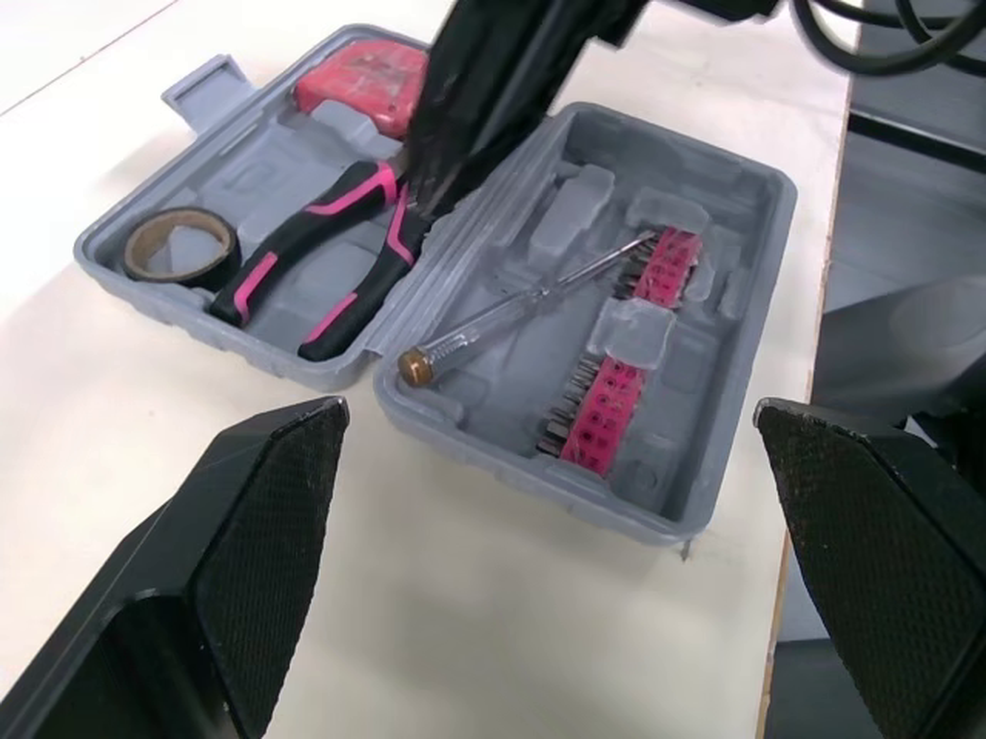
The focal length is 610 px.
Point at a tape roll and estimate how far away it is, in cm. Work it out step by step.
Pixel: (148, 237)
Edges: (128, 238), (241, 253)
Apparent size = sqrt((241 - 128)**2 + (253 - 238)**2) = 114 px
Physical size ~ 4.4 cm
Depth = focal length * physical size / apparent size = 610 * 4.4 / 114 = 23.5 cm
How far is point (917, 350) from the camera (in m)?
0.367
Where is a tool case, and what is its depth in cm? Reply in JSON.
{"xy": [601, 176], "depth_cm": 28.2}
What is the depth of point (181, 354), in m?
0.225
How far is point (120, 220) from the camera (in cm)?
23.5
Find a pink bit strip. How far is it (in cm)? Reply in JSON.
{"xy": [385, 177], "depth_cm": 26.1}
